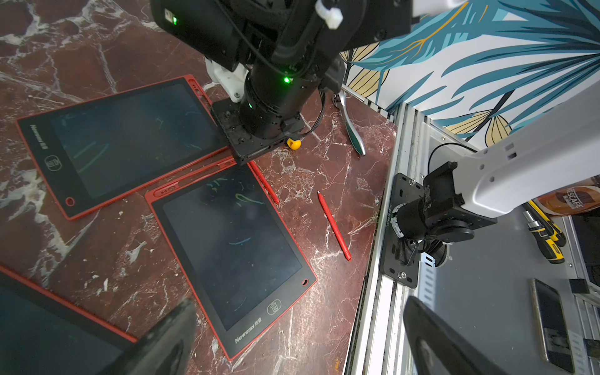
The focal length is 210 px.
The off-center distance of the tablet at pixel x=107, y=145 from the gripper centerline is 10in left.
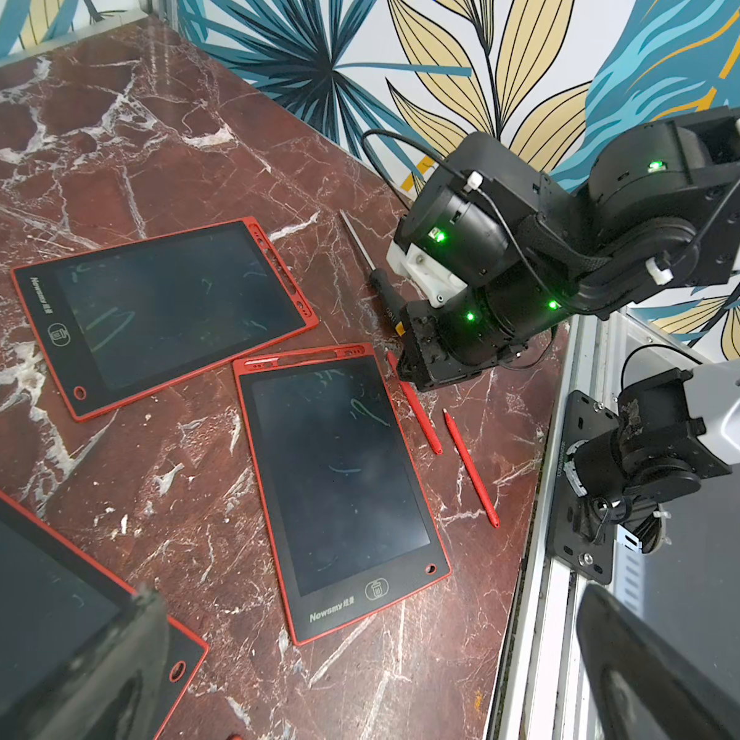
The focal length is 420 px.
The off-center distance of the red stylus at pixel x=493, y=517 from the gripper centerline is 5in right.
